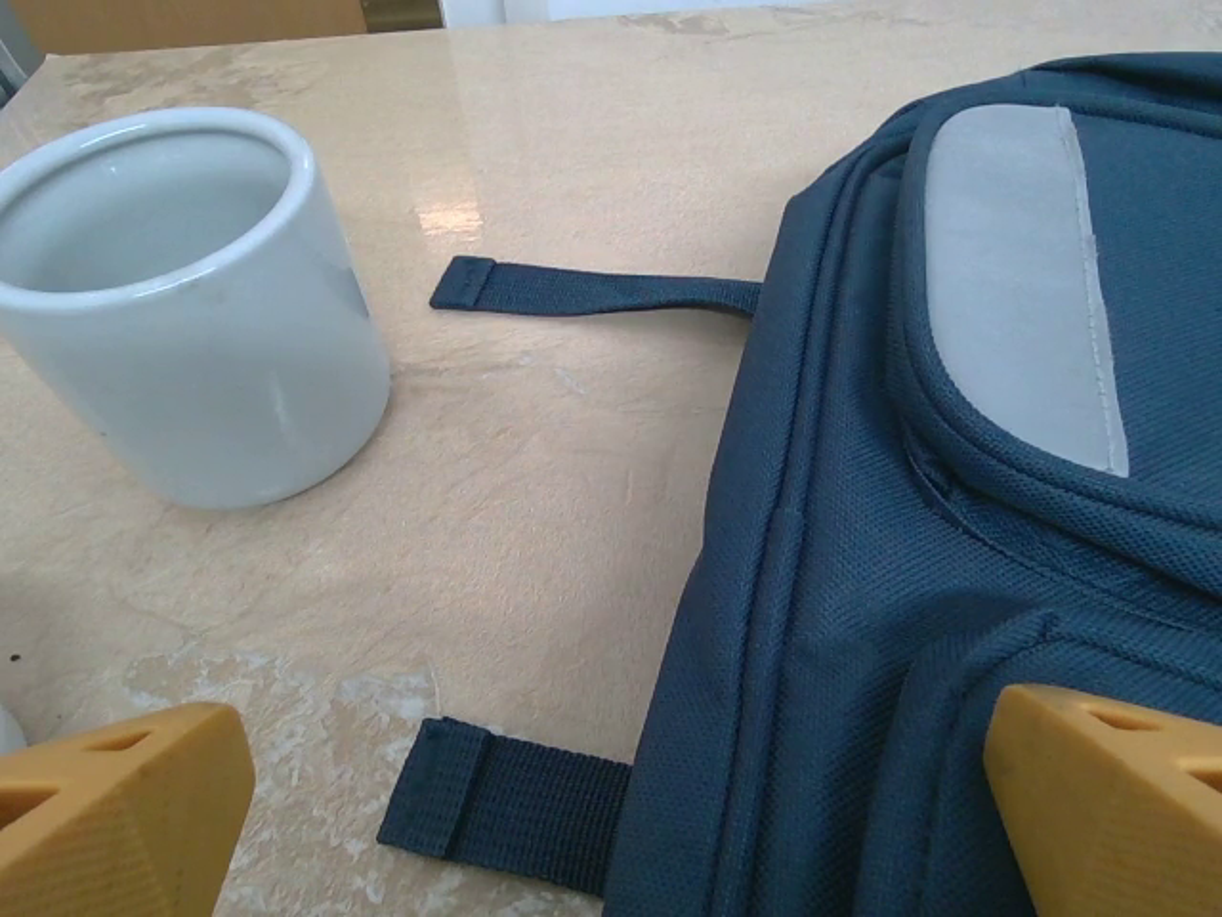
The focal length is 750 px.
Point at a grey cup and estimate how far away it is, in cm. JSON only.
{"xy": [182, 306], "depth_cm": 14.7}
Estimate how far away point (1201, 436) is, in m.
0.118
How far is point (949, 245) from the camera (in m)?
0.145
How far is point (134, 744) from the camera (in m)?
0.079
